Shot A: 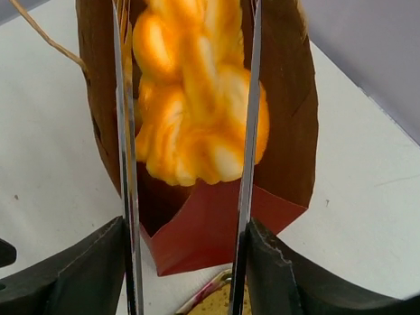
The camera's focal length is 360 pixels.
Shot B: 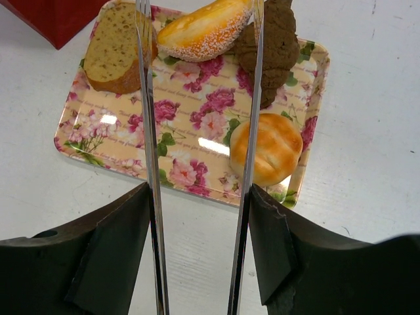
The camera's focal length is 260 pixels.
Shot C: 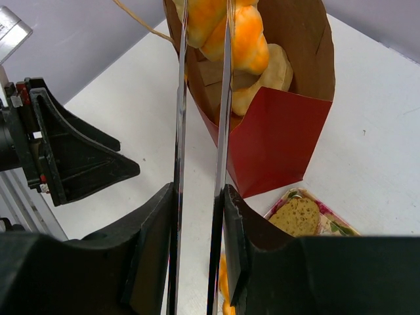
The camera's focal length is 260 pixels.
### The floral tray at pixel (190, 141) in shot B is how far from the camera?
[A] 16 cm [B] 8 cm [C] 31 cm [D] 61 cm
[C] 31 cm

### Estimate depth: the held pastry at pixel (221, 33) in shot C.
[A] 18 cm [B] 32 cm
[A] 18 cm

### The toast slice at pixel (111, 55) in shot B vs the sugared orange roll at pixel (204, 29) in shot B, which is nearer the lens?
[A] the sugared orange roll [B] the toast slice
[A] the sugared orange roll

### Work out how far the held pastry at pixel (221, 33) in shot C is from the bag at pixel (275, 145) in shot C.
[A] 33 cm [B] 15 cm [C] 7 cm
[B] 15 cm

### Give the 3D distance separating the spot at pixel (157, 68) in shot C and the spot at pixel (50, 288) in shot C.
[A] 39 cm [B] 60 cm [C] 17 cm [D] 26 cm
[B] 60 cm

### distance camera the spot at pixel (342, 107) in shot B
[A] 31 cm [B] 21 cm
[A] 31 cm

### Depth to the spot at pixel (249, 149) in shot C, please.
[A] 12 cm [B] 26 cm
[B] 26 cm

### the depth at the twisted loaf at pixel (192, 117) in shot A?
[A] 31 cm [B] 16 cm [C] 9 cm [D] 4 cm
[B] 16 cm

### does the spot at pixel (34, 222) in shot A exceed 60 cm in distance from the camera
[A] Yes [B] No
[B] No

